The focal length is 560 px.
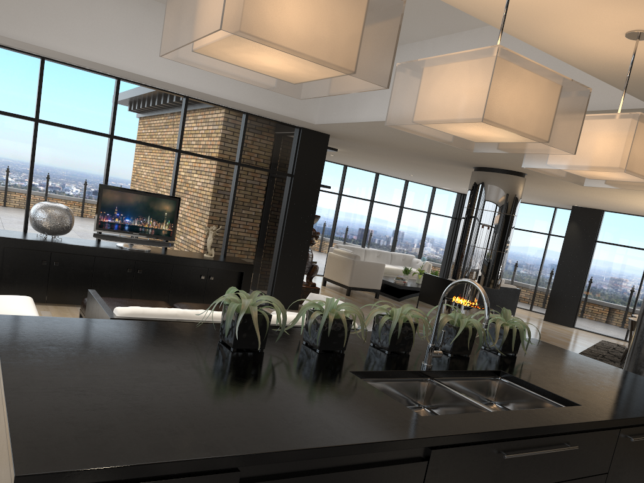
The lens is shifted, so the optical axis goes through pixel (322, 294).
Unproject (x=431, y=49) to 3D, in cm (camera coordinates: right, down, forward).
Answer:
(113, -253, 573)

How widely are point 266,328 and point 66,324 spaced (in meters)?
0.73

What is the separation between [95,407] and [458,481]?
3.59 feet

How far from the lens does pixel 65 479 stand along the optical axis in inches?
42.8

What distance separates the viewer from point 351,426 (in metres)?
1.59

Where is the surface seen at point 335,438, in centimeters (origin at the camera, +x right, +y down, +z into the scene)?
(4, 38, 148)

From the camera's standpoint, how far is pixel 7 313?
4.21m

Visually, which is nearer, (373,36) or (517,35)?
(373,36)

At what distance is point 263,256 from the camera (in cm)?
836

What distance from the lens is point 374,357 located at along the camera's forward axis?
2408 millimetres

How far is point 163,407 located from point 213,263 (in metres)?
5.78

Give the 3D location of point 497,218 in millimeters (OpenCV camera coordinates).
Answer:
(2734, -1189, 8666)

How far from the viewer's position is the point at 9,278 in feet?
19.8

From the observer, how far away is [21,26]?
5.62 meters

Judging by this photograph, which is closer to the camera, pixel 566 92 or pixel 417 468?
pixel 417 468

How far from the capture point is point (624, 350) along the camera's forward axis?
10800 millimetres

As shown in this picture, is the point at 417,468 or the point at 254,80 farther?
the point at 254,80

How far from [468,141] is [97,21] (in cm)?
508

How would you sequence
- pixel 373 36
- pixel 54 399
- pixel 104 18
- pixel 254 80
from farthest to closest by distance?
pixel 104 18 → pixel 254 80 → pixel 373 36 → pixel 54 399

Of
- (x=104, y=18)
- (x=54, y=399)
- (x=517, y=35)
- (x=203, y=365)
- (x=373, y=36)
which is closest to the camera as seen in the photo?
(x=54, y=399)

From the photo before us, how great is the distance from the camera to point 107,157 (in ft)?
22.6

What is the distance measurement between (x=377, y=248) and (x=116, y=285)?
8817mm

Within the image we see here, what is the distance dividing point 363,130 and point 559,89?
5.45 metres
